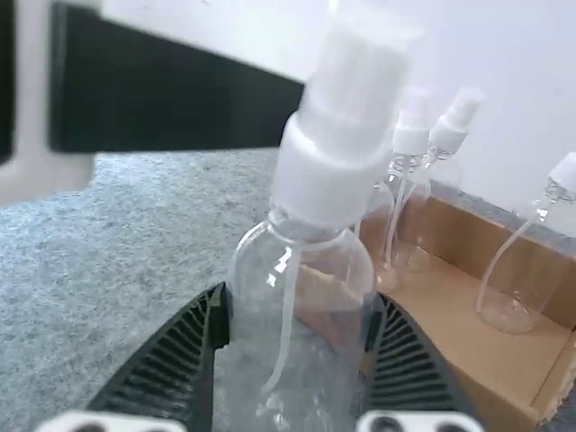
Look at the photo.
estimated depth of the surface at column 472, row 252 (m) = 0.34
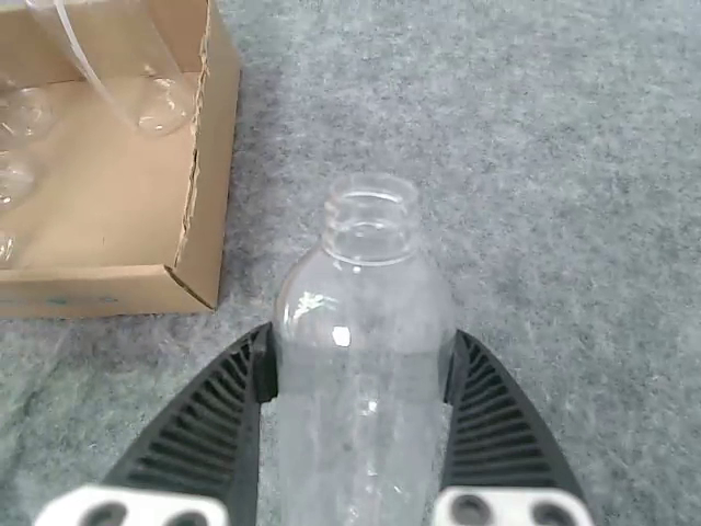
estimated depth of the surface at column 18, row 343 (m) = 0.25
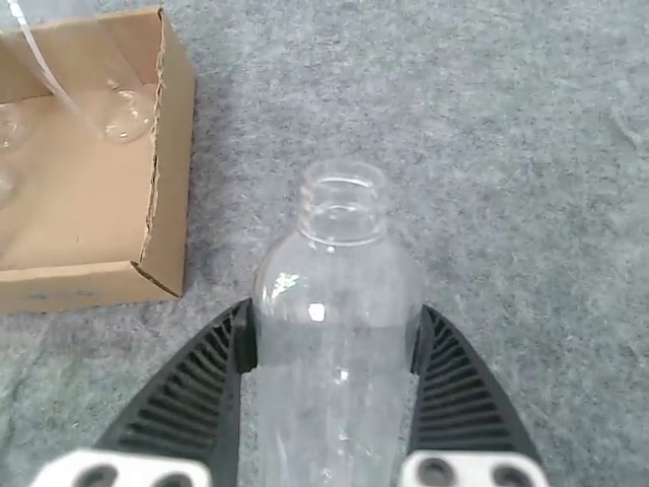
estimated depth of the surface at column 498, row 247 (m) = 0.26
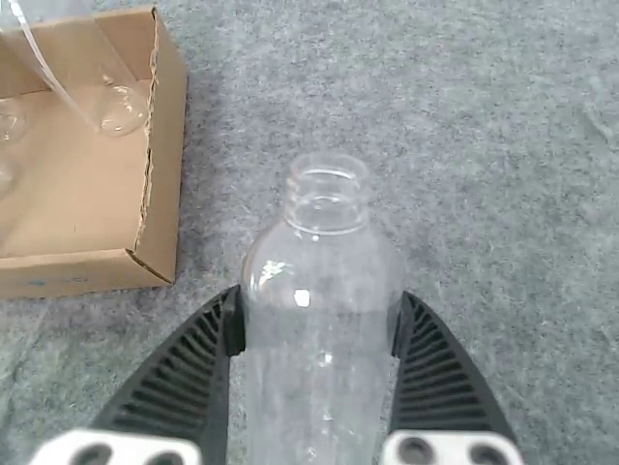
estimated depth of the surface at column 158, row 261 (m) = 0.24
